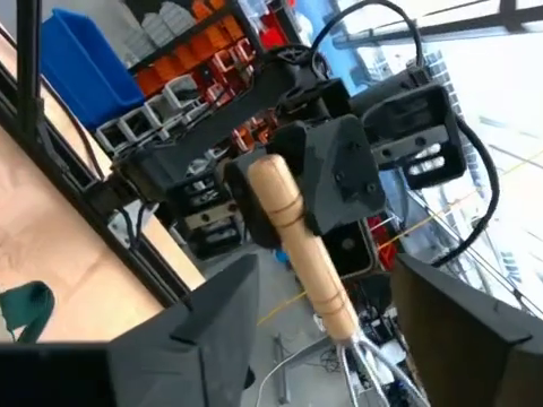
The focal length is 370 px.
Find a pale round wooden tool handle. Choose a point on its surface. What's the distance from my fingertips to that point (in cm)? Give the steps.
Where the fingertips would meet: pixel (323, 268), depth: about 10.9 cm
Pale round wooden tool handle: pixel (272, 181), depth: about 15.2 cm
Ahead = object depth - fingertip depth = 15.2 - 10.9 = 4.3 cm
Right of the fingertips: about -1.7 cm
Down from the fingertips: about -2.9 cm
Straight-line distance = sqrt(ahead^2 + right^2 + down^2) = sqrt(4.3^2 + (-1.7)^2 + (-2.9)^2) = 5.5 cm
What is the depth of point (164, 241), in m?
0.738
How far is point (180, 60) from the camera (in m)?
2.447
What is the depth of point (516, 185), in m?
4.042
